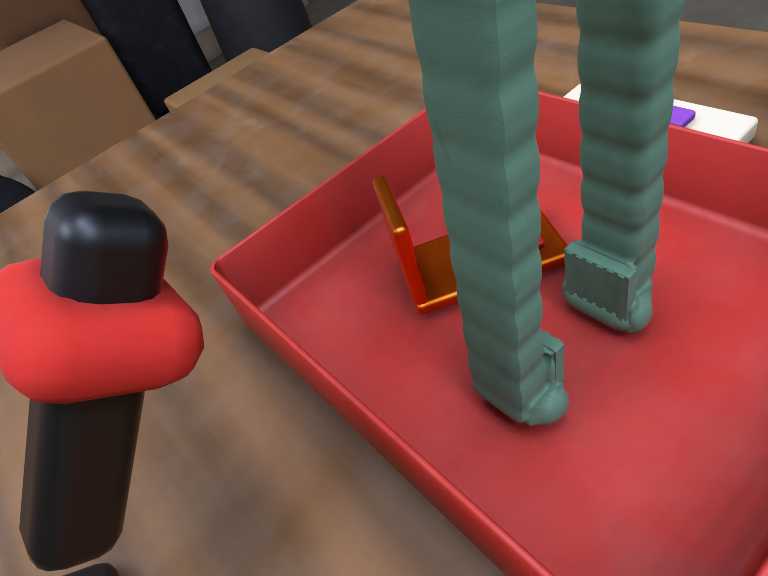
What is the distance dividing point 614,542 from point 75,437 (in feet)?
0.622

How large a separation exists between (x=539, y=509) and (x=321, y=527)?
0.305 ft

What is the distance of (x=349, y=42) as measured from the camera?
597mm

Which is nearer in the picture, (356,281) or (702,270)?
(702,270)

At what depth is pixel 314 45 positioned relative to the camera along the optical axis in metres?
0.616

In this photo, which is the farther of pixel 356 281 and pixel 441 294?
pixel 356 281

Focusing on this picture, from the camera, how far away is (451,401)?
26.7 cm

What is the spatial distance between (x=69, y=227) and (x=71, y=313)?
22 millimetres

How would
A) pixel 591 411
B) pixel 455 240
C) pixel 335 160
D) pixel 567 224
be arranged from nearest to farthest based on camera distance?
pixel 455 240 < pixel 591 411 < pixel 567 224 < pixel 335 160

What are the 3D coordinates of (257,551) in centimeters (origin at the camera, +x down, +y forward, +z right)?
(11.5, 24.4, -5.5)

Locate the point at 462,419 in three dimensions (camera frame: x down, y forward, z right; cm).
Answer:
(6.1, 25.9, 3.6)

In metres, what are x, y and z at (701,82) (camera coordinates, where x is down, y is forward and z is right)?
(-0.144, 0.393, 0.223)

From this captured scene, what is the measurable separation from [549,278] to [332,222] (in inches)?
5.37

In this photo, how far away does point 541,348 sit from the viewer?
0.213 meters

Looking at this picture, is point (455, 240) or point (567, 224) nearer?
point (455, 240)

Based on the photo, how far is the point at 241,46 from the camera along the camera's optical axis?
2.426 meters

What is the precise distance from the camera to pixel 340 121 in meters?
0.485

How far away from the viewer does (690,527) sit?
20.6cm

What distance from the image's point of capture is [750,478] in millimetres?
212

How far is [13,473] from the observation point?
30.9cm

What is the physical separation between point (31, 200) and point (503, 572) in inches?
20.96

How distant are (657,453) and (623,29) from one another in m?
0.161

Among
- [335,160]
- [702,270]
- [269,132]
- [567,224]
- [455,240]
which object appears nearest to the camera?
[455,240]
